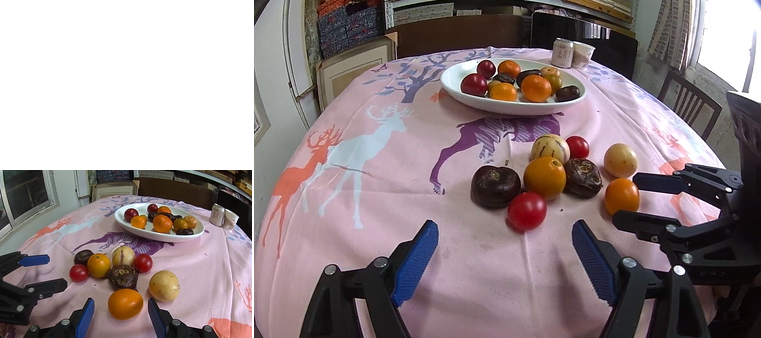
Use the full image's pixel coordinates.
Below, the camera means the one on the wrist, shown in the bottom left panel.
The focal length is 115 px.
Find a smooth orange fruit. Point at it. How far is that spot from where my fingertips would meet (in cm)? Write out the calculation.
Where the fingertips would meet: pixel (122, 302), depth ≈ 12.9 cm
Smooth orange fruit: pixel (125, 307), depth ≈ 11.4 cm
Forward = object depth − fingertip depth = 11.4 − 12.9 = -1.5 cm
Right of the fingertips ≈ 0.3 cm
Down from the fingertips ≈ 0.1 cm
Total distance = √(forward² + right² + down²) = √((-1.5)² + 0.3² + 0.1²) = 1.5 cm
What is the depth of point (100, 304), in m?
0.15
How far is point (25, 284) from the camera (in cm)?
17.2
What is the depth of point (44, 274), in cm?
19.1
